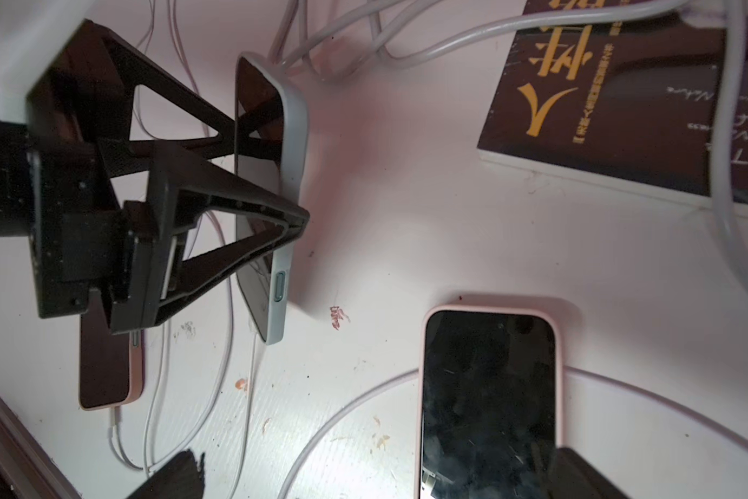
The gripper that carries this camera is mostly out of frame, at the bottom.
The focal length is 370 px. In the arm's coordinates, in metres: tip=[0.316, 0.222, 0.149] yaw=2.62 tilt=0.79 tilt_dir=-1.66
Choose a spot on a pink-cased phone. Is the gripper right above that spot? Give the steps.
Pink-cased phone: at (487, 423)
Spot straight below the gripper: (455, 412)
Gap right in the picture ≈ 0.016 m
Gap up in the picture ≈ -0.004 m
Picture right, in the arm's axes = (cos(yaw), sin(yaw)) = (cos(2.62), sin(2.62)) = (-0.867, 0.498)
Picture up, in the arm's axes = (-sin(yaw), cos(yaw)) = (-0.498, -0.867)
Move = gap right × picture right + gap up × picture up = 0.016 × (-0.867, 0.498) + (-0.004) × (-0.498, -0.867) = (-0.012, 0.011) m
Target = tip + move = (0.316, 0.222) + (-0.012, 0.011) = (0.304, 0.233) m
Length of the move = √((-0.012)² + 0.011²) = 0.016 m
Lined up (within 0.02 m)? 0.016 < 0.02, so yes
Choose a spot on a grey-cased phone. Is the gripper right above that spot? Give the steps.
Grey-cased phone: at (292, 130)
Spot straight below the gripper: (455, 412)
Gap right in the picture ≈ -0.046 m
Gap up in the picture ≈ 0.116 m
Picture right, in the arm's axes = (cos(yaw), sin(yaw)) = (cos(2.62), sin(2.62)) = (-0.867, 0.498)
Picture up, in the arm's axes = (-sin(yaw), cos(yaw)) = (-0.498, -0.867)
Move = gap right × picture right + gap up × picture up = -0.046 × (-0.867, 0.498) + 0.116 × (-0.498, -0.867) = (-0.018, -0.123) m
Target = tip + move = (0.316, 0.222) + (-0.018, -0.123) = (0.298, 0.099) m
Length of the move = √((-0.018)² + (-0.123)²) = 0.124 m
Lined up (within 0.02 m)? 0.124 ≥ 0.02, so no
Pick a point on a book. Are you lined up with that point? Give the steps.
Book: at (614, 130)
Spot straight below the gripper: (455, 412)
Gap right in the picture ≈ 0.092 m
Gap up in the picture ≈ 0.141 m
Picture right, in the arm's axes = (cos(yaw), sin(yaw)) = (cos(2.62), sin(2.62)) = (-0.867, 0.498)
Picture up, in the arm's axes = (-sin(yaw), cos(yaw)) = (-0.498, -0.867)
Move = gap right × picture right + gap up × picture up = 0.092 × (-0.867, 0.498) + 0.141 × (-0.498, -0.867) = (-0.150, -0.076) m
Target = tip + move = (0.316, 0.222) + (-0.150, -0.076) = (0.166, 0.146) m
Length of the move = √((-0.150)² + (-0.076)²) = 0.168 m
Lined up (within 0.02 m)? 0.168 ≥ 0.02, so no
